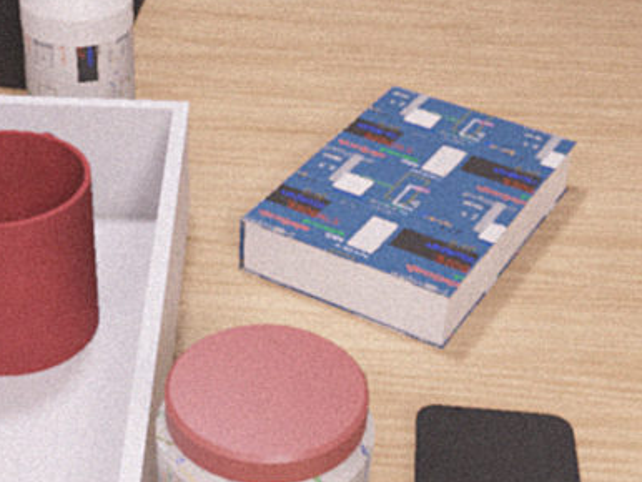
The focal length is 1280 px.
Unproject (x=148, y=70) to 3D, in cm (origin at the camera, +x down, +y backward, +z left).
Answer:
(-12.1, -90.5, 12.2)

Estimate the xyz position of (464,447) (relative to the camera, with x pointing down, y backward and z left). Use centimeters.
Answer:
(9.7, -60.2, -6.7)

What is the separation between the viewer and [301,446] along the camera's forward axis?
445 millimetres

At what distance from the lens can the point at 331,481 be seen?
1.498ft

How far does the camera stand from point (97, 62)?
732 mm

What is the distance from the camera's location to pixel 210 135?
2.745 feet

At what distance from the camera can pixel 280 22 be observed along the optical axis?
97.8 centimetres

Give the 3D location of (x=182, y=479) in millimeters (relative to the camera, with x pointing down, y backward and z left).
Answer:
(85, -457, 50)

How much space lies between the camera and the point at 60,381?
0.632 meters

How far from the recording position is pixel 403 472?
598 mm

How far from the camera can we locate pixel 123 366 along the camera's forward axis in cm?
64.3

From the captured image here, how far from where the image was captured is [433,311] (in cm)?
66.5
